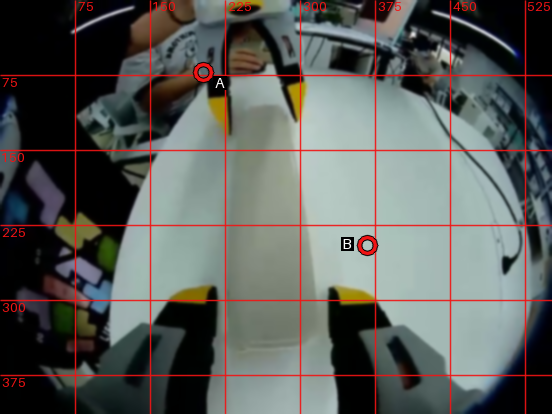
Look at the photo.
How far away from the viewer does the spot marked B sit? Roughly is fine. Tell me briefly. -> About 14 centimeters from the camera.
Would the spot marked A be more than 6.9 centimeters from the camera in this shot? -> yes
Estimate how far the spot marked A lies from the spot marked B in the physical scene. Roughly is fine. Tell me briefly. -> Straight line: 23 centimeters.
